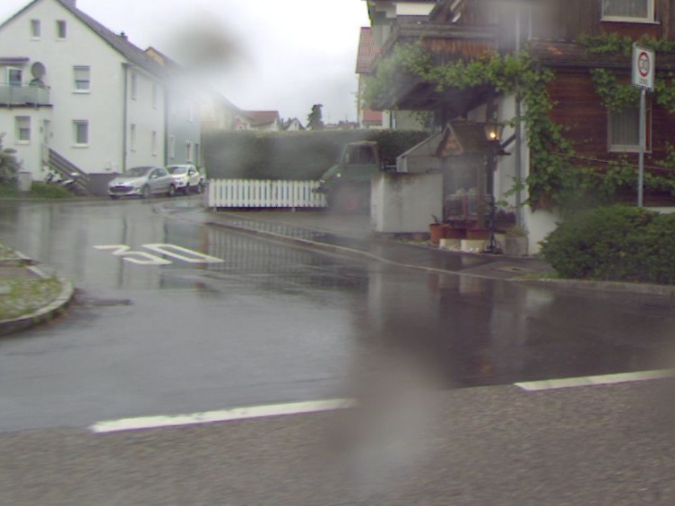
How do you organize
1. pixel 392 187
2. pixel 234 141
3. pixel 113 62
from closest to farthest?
pixel 392 187 → pixel 234 141 → pixel 113 62

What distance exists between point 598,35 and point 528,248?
4201 mm

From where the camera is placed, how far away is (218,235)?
2892 centimetres

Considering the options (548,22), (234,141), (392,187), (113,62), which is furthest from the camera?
(113,62)

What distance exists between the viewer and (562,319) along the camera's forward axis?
13261 mm

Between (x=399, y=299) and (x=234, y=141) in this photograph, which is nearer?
(x=399, y=299)

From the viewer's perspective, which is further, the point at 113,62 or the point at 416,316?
the point at 113,62

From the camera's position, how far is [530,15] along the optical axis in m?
16.3

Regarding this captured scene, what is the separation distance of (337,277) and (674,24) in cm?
1348

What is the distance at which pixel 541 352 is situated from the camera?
53.7 ft

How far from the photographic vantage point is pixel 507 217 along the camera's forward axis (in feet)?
57.5

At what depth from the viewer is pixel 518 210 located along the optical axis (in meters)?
16.9

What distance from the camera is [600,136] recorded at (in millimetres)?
16513

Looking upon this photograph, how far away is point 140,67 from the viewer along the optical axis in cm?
5236

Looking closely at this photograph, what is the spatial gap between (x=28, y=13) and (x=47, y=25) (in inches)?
50.4

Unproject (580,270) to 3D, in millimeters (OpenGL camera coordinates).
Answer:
(3692, -279, -13071)

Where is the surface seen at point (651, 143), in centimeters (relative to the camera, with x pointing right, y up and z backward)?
(620, 205, -1667)

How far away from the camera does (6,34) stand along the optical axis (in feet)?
158

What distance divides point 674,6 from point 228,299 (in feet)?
55.8

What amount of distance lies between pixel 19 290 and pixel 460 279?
9006 mm

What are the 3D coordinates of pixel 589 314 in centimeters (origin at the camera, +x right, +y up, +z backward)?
(379, -91, -1293)

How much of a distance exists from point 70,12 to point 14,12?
273 centimetres

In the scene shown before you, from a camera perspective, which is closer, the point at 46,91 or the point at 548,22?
the point at 548,22
